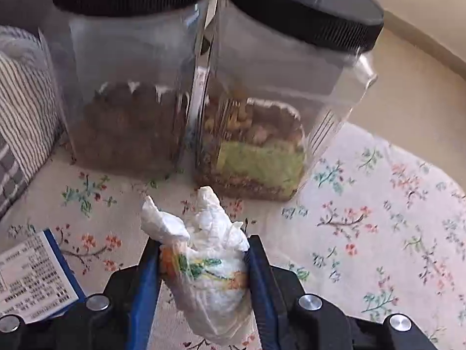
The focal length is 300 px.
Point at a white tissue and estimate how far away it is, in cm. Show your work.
Position in the image: (200, 262)
Opposite edges: (164, 279), (248, 244)
Size in the image = √((248 - 164)² + (279 - 244)²) = 91 px
Actual size ≈ 3.3 cm
Depth = focal length × actual size / size in the image = 300 × 3.3 / 91 = 10.9 cm
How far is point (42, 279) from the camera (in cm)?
16.1
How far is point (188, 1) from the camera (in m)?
0.140
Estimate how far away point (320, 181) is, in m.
0.261
